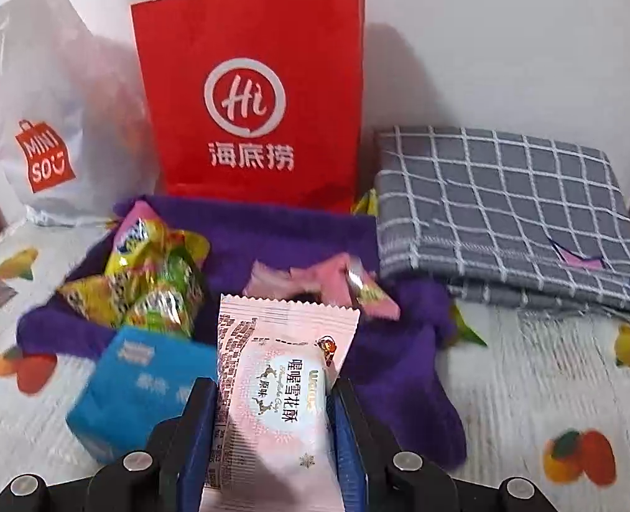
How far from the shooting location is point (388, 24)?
1.333 feet

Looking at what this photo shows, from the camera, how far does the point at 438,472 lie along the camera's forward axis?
2.78 inches

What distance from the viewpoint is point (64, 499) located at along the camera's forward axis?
56 mm

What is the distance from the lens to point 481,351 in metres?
0.306

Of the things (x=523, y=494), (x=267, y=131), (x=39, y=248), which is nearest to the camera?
(x=523, y=494)

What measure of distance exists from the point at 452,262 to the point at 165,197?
328mm

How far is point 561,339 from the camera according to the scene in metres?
0.317

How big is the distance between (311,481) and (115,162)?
0.434 m

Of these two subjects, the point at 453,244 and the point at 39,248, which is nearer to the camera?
the point at 453,244

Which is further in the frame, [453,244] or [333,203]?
[333,203]

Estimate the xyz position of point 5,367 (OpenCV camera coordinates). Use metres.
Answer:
(-0.291, 0.100, 0.262)

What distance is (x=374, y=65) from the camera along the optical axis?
1.440 feet

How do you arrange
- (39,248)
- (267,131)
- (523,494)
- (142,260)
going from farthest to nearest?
(39,248)
(267,131)
(142,260)
(523,494)

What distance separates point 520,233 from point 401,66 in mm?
247

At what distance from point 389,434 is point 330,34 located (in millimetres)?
332

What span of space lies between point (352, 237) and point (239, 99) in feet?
0.600

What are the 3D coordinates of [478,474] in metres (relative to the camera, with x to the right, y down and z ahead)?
(0.119, 0.148, 0.218)

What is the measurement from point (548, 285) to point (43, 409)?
0.463 m

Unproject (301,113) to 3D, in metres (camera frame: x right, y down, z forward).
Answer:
(-0.011, -0.141, 0.360)

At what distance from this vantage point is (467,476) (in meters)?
0.218

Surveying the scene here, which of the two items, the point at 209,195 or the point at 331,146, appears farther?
the point at 209,195

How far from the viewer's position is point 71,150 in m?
0.374

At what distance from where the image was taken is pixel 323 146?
379mm
